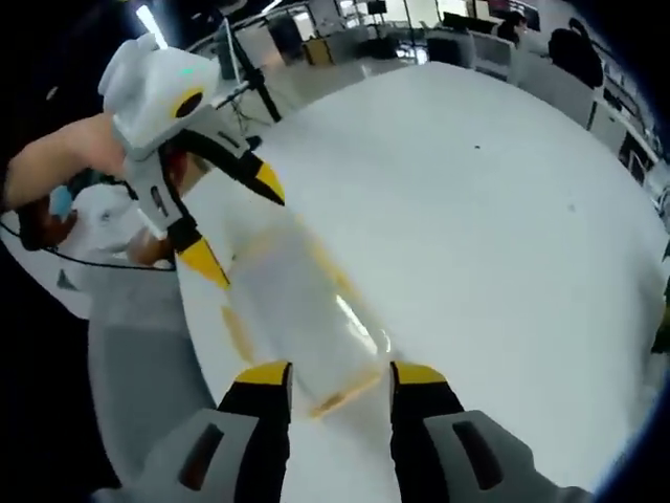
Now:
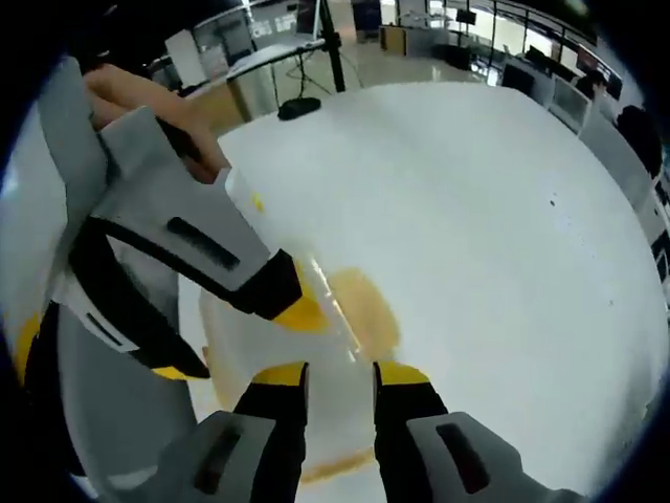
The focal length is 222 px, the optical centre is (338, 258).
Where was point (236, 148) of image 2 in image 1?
[204, 197]
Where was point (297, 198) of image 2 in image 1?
[262, 219]
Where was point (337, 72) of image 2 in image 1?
[270, 105]
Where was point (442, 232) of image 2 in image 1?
[378, 203]
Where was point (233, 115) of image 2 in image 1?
[192, 171]
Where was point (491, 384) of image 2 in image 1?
[463, 306]
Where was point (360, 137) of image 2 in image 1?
[299, 156]
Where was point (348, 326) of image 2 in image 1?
[323, 296]
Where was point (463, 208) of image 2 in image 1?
[392, 179]
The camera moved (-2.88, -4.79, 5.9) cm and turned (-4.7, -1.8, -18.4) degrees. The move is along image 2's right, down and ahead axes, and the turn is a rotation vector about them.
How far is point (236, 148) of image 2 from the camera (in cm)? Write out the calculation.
Match in image 1: (204, 197)
Lens distortion: too large to triangulate
Depth by eye ~ 39.1 cm
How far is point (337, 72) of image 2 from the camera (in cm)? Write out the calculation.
Match in image 1: (270, 105)
Lens distortion: too large to triangulate
Depth by eye ~ 58.1 cm
